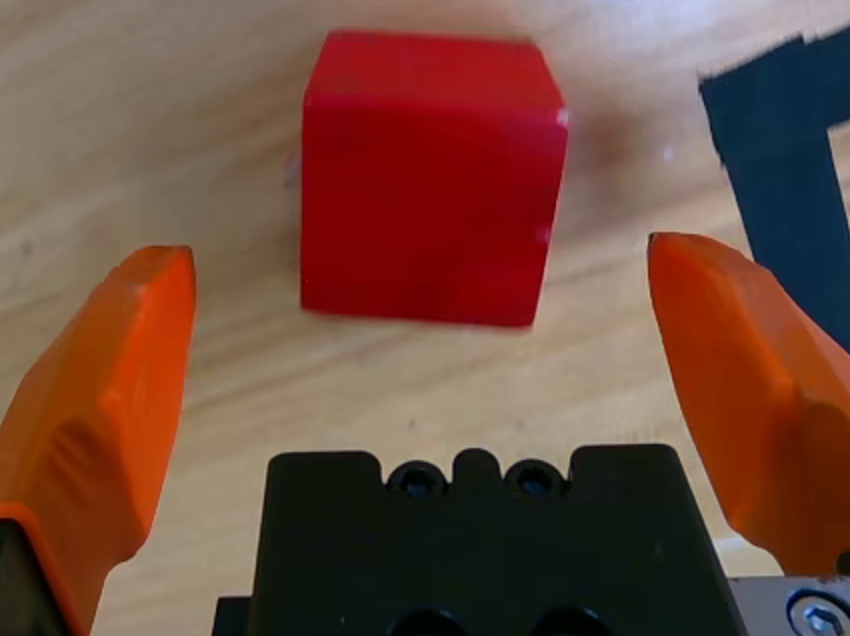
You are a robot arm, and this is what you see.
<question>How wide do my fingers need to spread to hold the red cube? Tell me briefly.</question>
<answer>Probably around 4 cm.</answer>
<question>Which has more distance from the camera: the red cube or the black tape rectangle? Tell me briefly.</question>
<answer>That would be the black tape rectangle.</answer>
